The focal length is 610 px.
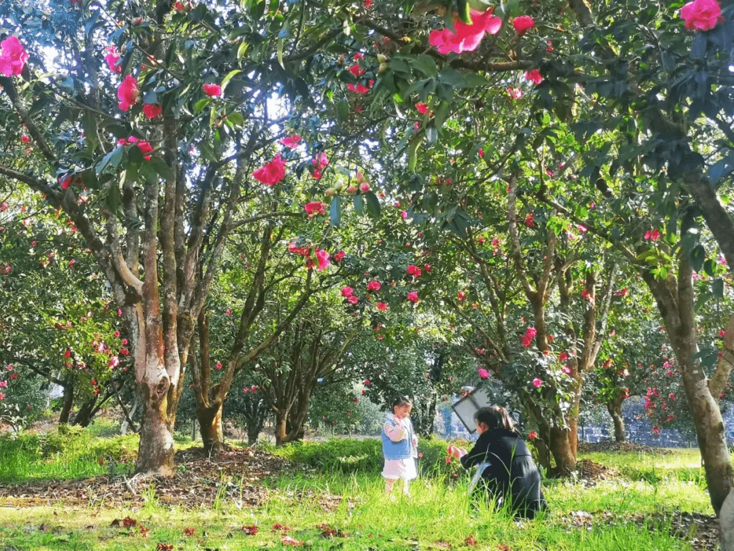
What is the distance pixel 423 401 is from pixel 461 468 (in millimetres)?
10869

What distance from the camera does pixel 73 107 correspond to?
6.54 ft

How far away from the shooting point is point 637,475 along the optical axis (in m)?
9.10

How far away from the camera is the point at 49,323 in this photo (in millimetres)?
9068

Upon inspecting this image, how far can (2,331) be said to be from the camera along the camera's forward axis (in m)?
9.19

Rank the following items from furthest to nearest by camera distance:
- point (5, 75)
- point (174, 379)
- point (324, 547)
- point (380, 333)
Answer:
point (380, 333), point (174, 379), point (324, 547), point (5, 75)

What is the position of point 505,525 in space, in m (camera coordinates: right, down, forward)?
(0.90, 1.61, 3.94)

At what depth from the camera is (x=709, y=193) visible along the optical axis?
251 centimetres

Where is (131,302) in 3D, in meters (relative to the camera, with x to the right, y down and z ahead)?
(-2.33, 0.27, 6.03)

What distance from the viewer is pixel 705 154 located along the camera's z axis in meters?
4.64

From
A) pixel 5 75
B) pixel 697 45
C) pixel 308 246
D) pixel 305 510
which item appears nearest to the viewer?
pixel 697 45

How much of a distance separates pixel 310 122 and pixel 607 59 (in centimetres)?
170

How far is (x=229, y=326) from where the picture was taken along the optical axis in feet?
39.5

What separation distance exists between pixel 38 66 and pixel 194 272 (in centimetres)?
261

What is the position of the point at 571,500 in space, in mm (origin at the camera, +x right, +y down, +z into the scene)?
(1898, 2088, 5673)

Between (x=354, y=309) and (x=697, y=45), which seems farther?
(x=354, y=309)

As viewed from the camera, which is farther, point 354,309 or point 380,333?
point 380,333

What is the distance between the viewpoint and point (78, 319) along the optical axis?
31.0ft

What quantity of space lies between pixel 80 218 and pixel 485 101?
3802 mm

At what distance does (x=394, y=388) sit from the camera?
17047 mm

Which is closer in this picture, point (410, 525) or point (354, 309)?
point (410, 525)

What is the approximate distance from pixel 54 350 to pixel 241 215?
348 cm

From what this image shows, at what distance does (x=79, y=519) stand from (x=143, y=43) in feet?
11.8
